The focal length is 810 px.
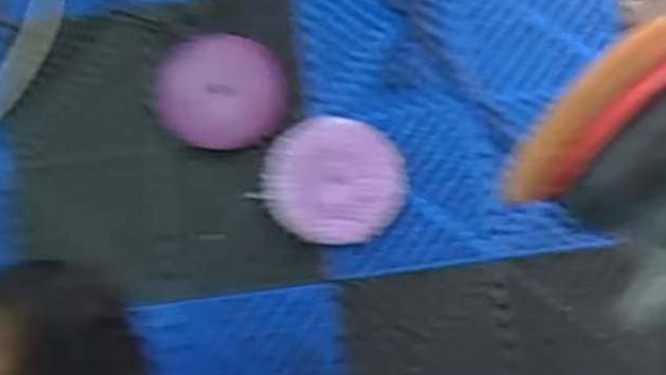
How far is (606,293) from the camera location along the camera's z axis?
94.3cm

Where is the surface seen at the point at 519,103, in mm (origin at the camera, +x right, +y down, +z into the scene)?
(233, -106, 1004)

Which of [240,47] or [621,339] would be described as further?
[240,47]

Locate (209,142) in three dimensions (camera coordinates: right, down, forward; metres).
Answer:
(-0.153, -0.055, 1.006)

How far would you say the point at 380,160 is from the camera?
98.6cm

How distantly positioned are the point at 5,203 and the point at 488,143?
612mm

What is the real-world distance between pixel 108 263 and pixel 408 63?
449mm

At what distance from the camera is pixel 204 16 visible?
1065 millimetres

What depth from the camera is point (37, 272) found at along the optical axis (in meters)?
0.677

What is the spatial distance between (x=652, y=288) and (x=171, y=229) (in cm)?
68.2

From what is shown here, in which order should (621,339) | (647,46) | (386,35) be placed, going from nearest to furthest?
1. (647,46)
2. (621,339)
3. (386,35)

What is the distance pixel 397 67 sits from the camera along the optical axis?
1022 mm

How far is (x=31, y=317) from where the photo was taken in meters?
0.646

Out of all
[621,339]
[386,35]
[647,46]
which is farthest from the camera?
[386,35]

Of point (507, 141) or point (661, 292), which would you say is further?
point (507, 141)

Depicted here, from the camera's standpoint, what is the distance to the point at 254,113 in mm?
1013

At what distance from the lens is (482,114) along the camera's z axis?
100.5 cm

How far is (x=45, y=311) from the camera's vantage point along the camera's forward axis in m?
0.657

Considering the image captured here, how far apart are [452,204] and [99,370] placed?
0.450m

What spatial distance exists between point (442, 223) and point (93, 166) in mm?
450

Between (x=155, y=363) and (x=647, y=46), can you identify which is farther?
(x=155, y=363)

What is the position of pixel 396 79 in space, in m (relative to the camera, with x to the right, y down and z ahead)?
(0.080, -0.136, 1.019)

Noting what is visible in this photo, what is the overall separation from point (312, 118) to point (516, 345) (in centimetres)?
37.2
